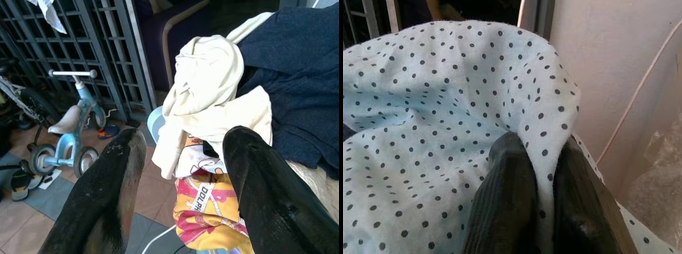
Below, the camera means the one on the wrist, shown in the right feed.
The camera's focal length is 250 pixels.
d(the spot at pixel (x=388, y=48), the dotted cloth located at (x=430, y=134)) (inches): 1.8
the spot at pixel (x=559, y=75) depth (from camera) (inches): 3.3
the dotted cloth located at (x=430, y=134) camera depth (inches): 4.6
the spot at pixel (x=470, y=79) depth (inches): 4.3
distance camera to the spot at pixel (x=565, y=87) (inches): 3.2
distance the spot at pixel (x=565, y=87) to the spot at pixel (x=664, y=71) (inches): 25.7
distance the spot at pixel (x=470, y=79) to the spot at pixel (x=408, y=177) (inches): 2.0
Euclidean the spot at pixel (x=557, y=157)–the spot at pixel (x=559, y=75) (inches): 1.2
